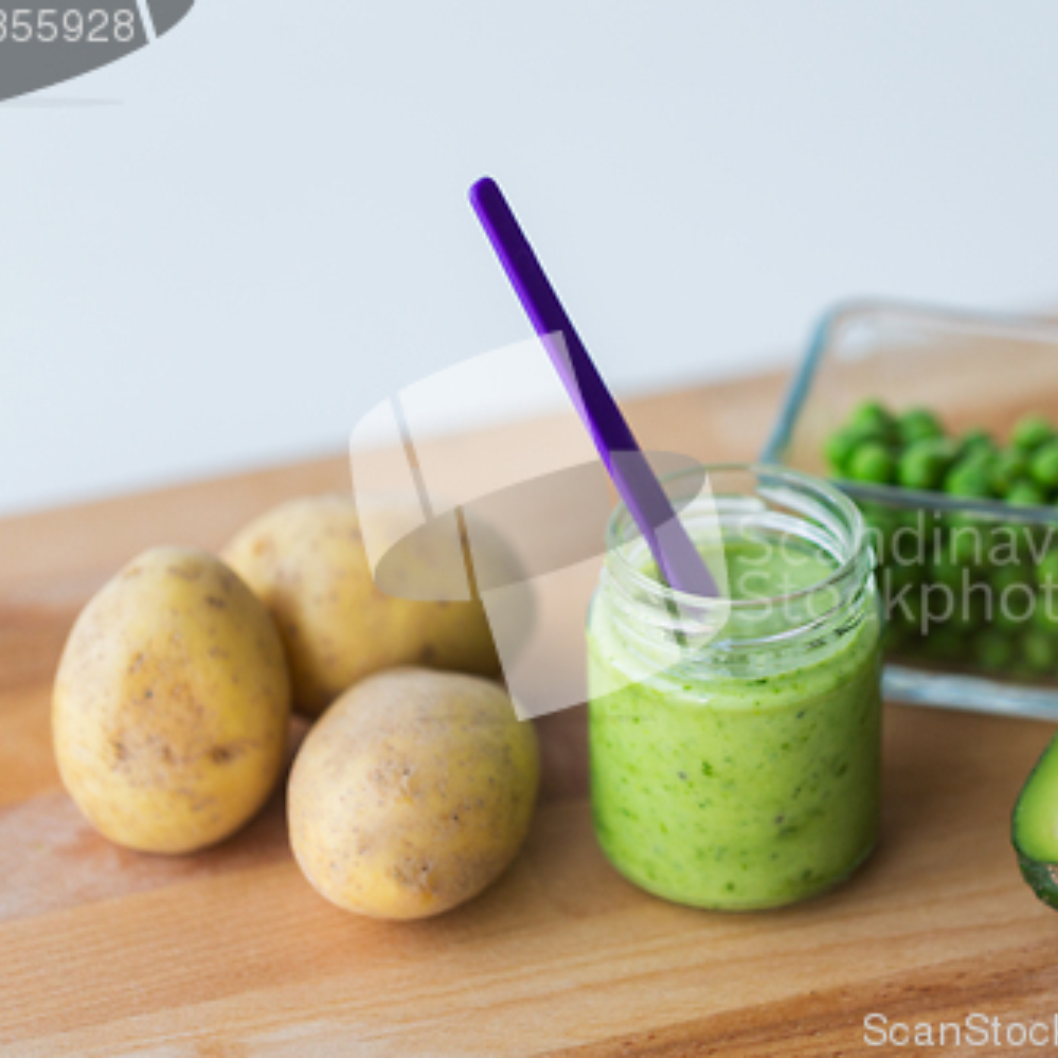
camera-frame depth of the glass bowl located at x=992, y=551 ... 57 centimeters
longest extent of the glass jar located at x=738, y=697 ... 9 centimeters
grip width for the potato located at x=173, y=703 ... 5 centimeters
